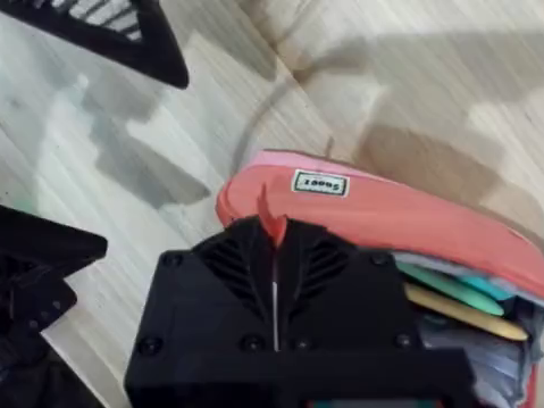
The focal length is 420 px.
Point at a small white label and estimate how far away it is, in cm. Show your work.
Location: (315, 182)
Endpoints: (293, 180), (347, 185)
Size in the image = √((347 − 293)² + (185 − 180)²) = 54 px
True size ≈ 3.5 cm
Distance = focal length × true size / size in the image = 420 × 3.5 / 54 = 27.2 cm
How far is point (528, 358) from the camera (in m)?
0.26
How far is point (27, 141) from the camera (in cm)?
36.1
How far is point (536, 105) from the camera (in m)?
0.26
